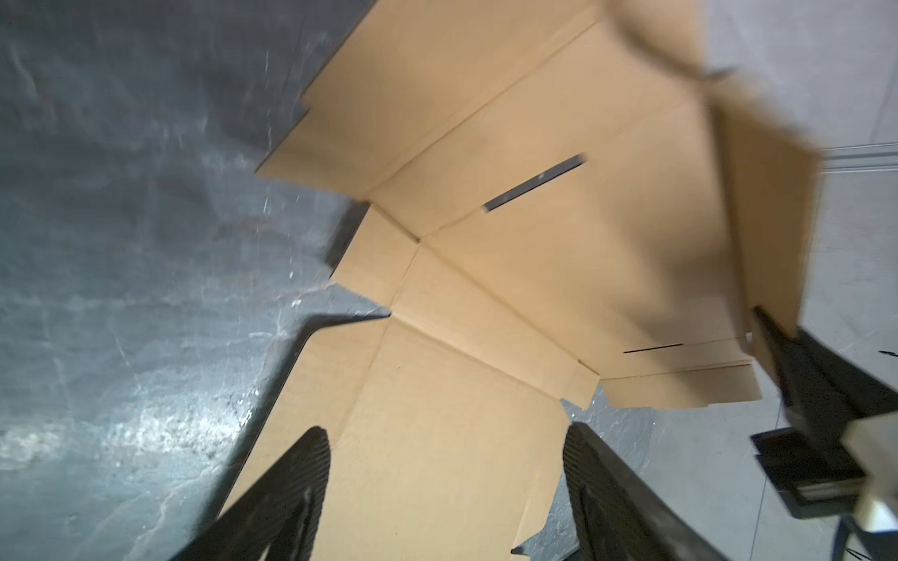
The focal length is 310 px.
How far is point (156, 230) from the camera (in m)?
0.129
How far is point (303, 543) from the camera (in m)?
0.080
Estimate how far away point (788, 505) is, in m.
0.179
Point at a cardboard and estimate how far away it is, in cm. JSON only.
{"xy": [606, 279], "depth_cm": 23.2}
